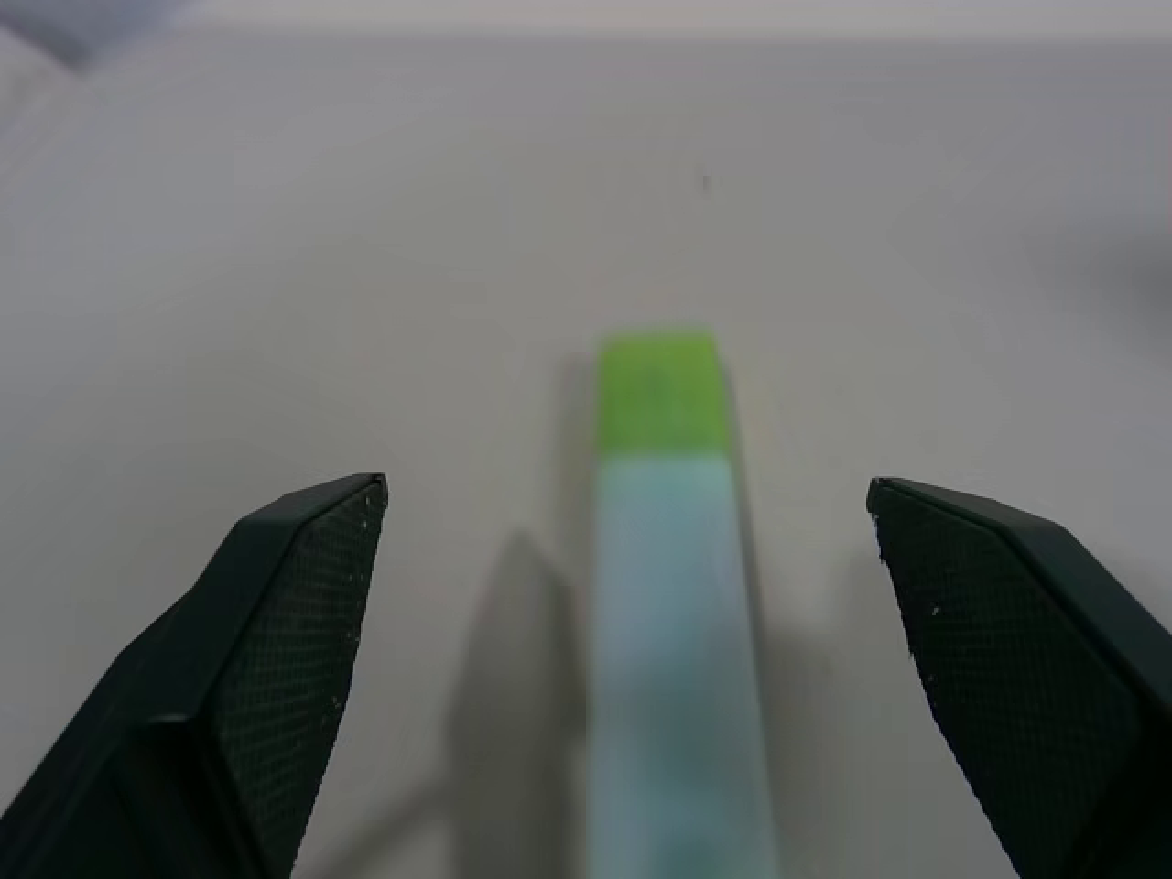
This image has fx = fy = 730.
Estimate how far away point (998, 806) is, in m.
0.073
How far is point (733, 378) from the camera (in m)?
0.158
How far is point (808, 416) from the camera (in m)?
0.148
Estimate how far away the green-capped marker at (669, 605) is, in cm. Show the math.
Real size ≈ 2.8 cm
Edges: (592, 605), (753, 605)
Size in pixels = 753 − 592 = 161 px
Distance from the camera = focal length × real size ÷ size in pixels = 730 × 2.8 ÷ 161 = 12.7 cm
